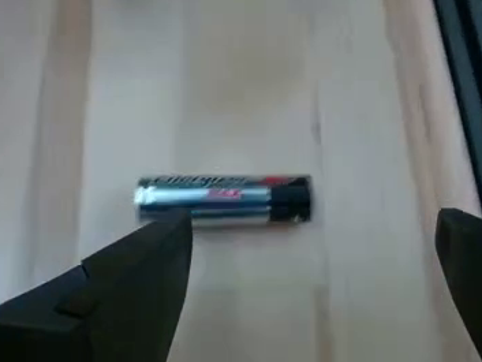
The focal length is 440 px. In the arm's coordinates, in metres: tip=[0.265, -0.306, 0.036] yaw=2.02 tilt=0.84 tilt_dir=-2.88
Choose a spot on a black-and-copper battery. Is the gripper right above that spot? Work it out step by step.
Black-and-copper battery: pixel (225, 200)
Going straight down, the gripper lands at: (285, 258)
Error right in the image: about -0.020 m
Error up in the image: about 0.012 m
Image right, in the arm's axes = (cos(yaw), sin(yaw)) = (cos(2.02), sin(2.02)) = (-0.434, 0.901)
Image up, in the arm's axes = (-sin(yaw), cos(yaw)) = (-0.901, -0.434)
Move = error right * image right + error up * image up = -0.020 * (-0.434, 0.901) + 0.012 * (-0.901, -0.434) = (-0.002, -0.023) m
Goal = tip + move = (0.265, -0.306) + (-0.002, -0.023) = (0.263, -0.329) m
Distance to move = sqrt((-0.002)^2 + (-0.023)^2) = 0.023 m
Lined up (within 0.02 m)? 0.023 >= 0.02, so no
